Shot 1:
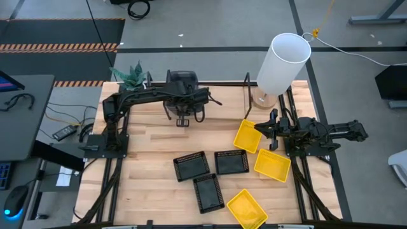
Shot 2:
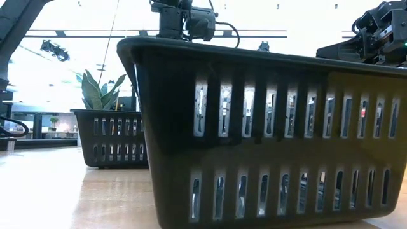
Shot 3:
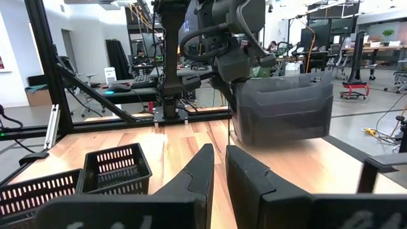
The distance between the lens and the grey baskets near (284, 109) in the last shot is 0.43 meters.
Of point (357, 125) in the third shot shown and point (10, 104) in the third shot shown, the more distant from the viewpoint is point (10, 104) in the third shot shown.
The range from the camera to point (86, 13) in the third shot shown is 4.09 meters.
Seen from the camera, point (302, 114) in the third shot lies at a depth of 0.44 meters.
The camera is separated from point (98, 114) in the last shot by 0.80 meters.
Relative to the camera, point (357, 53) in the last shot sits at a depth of 3.60 meters.
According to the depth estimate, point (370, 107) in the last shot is 3.42 meters from the camera.
